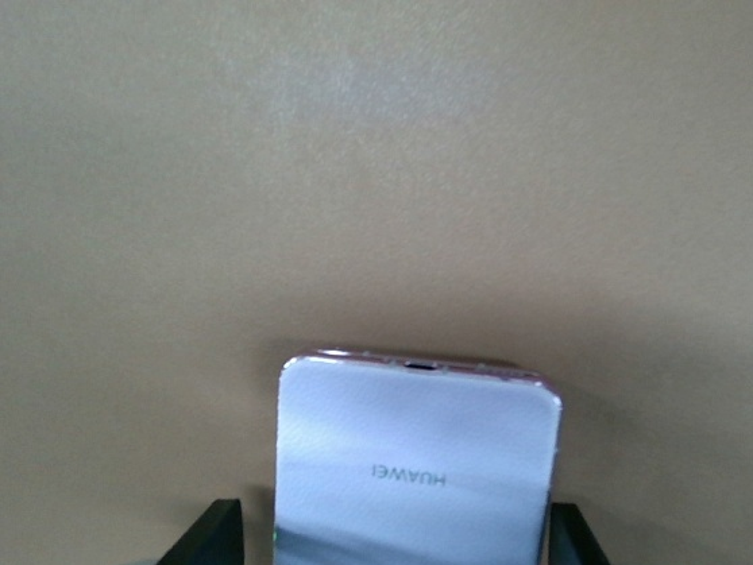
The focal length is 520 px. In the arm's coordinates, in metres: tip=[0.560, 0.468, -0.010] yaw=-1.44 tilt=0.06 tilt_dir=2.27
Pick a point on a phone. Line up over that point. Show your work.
Phone: at (414, 461)
Spot straight below the gripper: (400, 515)
Error right in the image ≈ 0.008 m
Error up in the image ≈ 0.028 m
Image right, in the arm's axes = (cos(yaw), sin(yaw)) = (cos(-1.44), sin(-1.44)) = (0.130, -0.991)
Image up, in the arm's axes = (-sin(yaw), cos(yaw)) = (0.991, 0.130)
Move = error right × image right + error up × image up = 0.008 × (0.130, -0.991) + 0.028 × (0.991, 0.130) = (0.029, -0.004) m
Target = tip + move = (0.560, 0.468) + (0.029, -0.004) = (0.589, 0.464) m
Length of the move = √(0.029² + (-0.004)²) = 0.029 m
Already lined up (within 0.02 m)? 0.029 ≥ 0.02, so no
